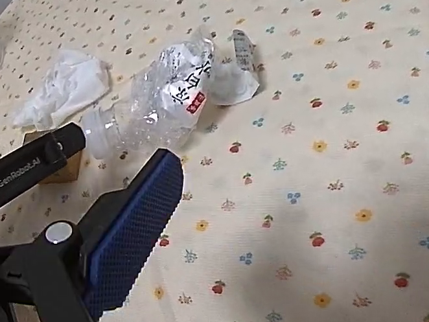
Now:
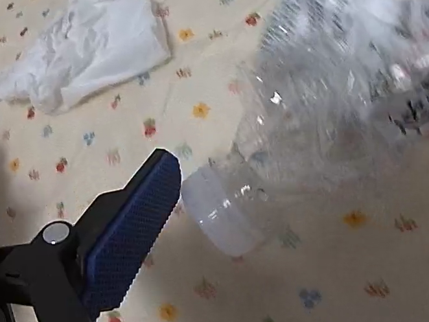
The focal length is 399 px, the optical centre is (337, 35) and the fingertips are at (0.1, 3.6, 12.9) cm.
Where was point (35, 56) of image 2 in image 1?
[36, 97]
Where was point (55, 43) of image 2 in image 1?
[47, 88]
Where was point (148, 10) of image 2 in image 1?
[97, 65]
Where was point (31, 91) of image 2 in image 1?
[34, 116]
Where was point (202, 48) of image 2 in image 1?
[126, 84]
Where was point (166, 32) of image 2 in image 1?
[108, 78]
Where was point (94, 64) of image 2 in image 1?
[69, 99]
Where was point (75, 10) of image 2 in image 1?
[58, 69]
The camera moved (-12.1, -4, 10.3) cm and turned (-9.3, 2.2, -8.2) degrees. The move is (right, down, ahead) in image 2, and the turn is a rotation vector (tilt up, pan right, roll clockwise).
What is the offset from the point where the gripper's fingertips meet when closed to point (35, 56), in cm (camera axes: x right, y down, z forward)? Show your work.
In image 1: (36, 97)
Lens distortion: significant, but it mostly cancels in the depth
Corrected for the turn = (36, 97) rotated by (9.3, -2.2, 8.2) degrees = (11, -13)
Shift in y = -13 − 56 = -69 px
Pixels from centre = -13 − 35 = -48 px
Depth = (focal length × move down − pixels from centre × move ahead) ÷ shift = (399 × (-4) − (-48) × 10.3) ÷ (-69) = (-1596 − (-494.4)) ÷ (-69) = -1101.6 ÷ (-69) = 16.0 cm
Right of the camera ≈ -15.3 cm
Down from the camera ≈ 1.0 cm
From the fingertips = (right, down, depth) − fingertips = (-15.3, 1.0, 16.0) − (0.1, 3.6, 12.9) = (-15.4, -2.6, 3.1) cm
Between the fingers? no
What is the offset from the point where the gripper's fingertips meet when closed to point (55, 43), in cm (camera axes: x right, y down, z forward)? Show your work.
In image 1: (47, 88)
Lens distortion: significant, but it mostly cancels in the depth
Corrected for the turn = (47, 88) rotated by (9.3, -2.2, 8.2) degrees = (23, -20)
Shift in y = -20 − 43 = -63 px
Pixels from centre = -20 − 35 = -55 px
Depth = (focal length × move down − pixels from centre × move ahead) ÷ shift = (399 × (-4) − (-55) × 10.3) ÷ (-63) = (-1596 − (-566.5)) ÷ (-63) = -1029.5 ÷ (-63) = 16.3 cm
Right of the camera ≈ -14.1 cm
Down from the camera ≈ 0.4 cm
From the fingertips = (right, down, depth) − fingertips = (-14.1, 0.4, 16.3) − (0.1, 3.6, 12.9) = (-14.2, -3.2, 3.4) cm
Between the fingers? no
